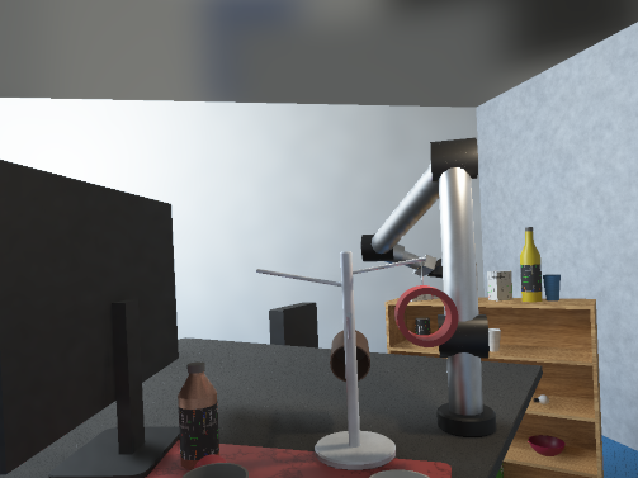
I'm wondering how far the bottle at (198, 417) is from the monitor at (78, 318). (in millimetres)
about 253 mm
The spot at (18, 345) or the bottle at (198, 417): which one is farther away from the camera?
the bottle at (198, 417)
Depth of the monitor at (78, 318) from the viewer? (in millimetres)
about 737 mm
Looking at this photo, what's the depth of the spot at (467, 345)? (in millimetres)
about 910 mm
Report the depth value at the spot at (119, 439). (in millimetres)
about 840 mm
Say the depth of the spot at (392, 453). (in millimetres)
about 805 mm
